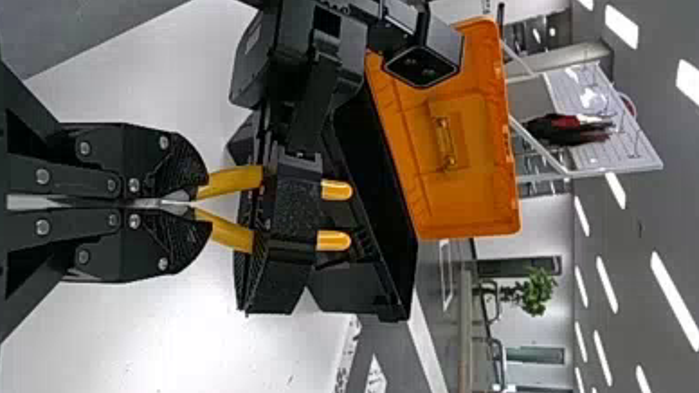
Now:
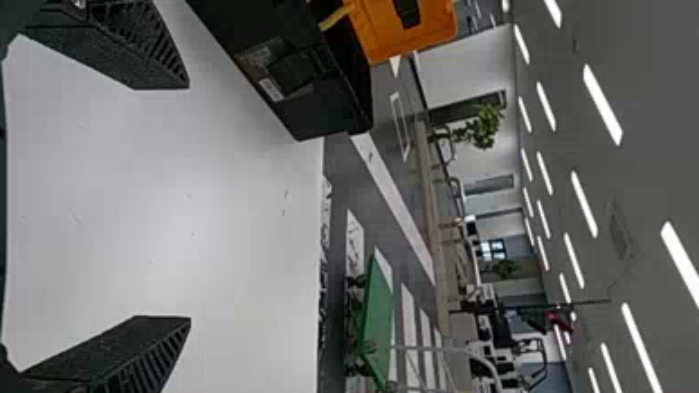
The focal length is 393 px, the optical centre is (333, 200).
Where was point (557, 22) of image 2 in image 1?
[621, 203]
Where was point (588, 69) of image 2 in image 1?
[656, 257]
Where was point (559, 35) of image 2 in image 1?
[622, 215]
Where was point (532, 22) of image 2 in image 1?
[595, 201]
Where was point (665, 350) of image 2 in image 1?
out of view
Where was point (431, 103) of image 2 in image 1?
[481, 254]
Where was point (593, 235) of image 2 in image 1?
out of view
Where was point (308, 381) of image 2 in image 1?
out of view
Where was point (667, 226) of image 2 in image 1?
out of view
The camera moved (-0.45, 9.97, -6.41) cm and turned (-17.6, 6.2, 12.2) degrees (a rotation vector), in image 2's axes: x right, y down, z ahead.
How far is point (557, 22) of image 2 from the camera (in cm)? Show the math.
Same point in image 1: (621, 203)
Lens distortion: small
With the camera's turn undone = (621, 203) rotated by (17.6, -6.2, -12.2) degrees = (558, 26)
Shift in y = 26 - 22 = 4 px, too small to triangulate
Estimated depth ≈ 618.3 cm
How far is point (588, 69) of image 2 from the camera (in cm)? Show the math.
Same point in image 1: (656, 257)
Lens distortion: small
With the camera's turn undone = (656, 257) rotated by (17.6, -6.2, -12.2) degrees = (590, 74)
Shift in y = 74 - 69 = 5 px, too small to triangulate
Estimated depth ≈ 519.9 cm
